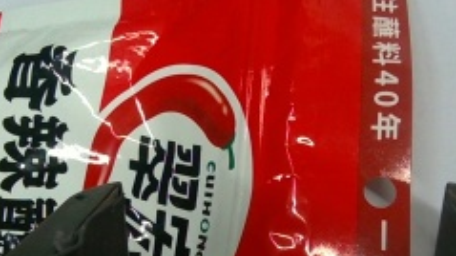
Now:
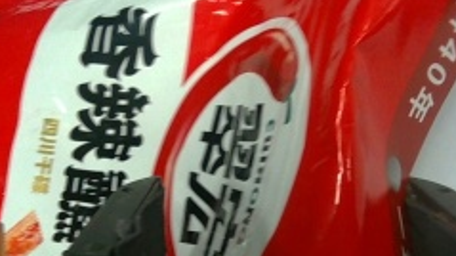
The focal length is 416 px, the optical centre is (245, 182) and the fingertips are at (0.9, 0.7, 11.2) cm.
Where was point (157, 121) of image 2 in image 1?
[79, 148]
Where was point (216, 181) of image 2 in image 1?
[150, 207]
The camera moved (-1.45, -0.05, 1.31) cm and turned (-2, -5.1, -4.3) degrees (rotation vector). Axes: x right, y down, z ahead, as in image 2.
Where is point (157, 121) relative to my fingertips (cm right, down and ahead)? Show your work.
Same point in image 1: (79, 148)
Lens distortion: small
Corrected for the turn = (79, 148) rotated by (2, 5.1, 4.3) degrees = (123, 124)
Disparity in x = 123 − 157 = -34 px
Pixels from centre = 123 − 245 = -122 px
Depth = (focal length × move right − pixels from centre × move ahead) ÷ disparity = (416 × (-1.45) − (-122) × 1.31) ÷ (-34) = (-603.2 − (-159.82)) ÷ (-34) = -443.38 ÷ (-34) = 13.0 cm
Right of the camera = (x − centre x) × depth ÷ focal length = (157 − 245) × 13.0 ÷ 416 = -2.8 cm
Down from the camera = (y − centre y) × depth ÷ focal length = (121 − 182) × 13.0 ÷ 416 = -1.9 cm
From the fingertips = (right, down, depth) − fingertips = (-2.8, -1.9, 13.0) − (0.9, 0.7, 11.2) = (-3.7, -2.6, 1.8) cm
Between the fingers? no
